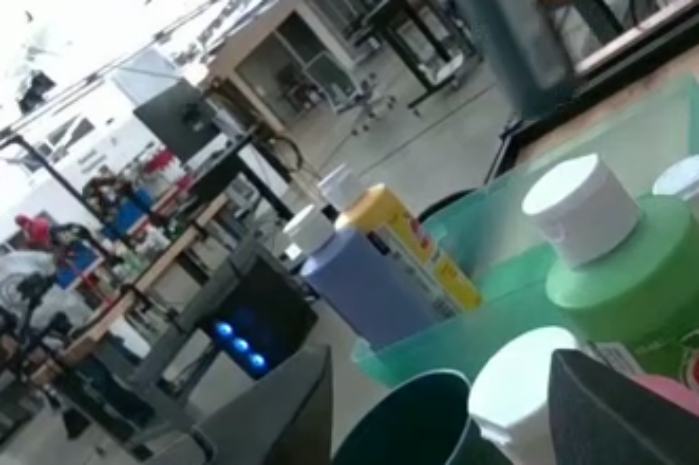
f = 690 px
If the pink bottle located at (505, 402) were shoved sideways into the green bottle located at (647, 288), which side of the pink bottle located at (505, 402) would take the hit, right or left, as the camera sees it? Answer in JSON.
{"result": "right"}

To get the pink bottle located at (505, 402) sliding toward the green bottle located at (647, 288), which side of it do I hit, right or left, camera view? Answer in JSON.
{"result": "left"}

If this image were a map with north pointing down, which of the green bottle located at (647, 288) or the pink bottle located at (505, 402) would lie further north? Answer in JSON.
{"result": "the pink bottle"}

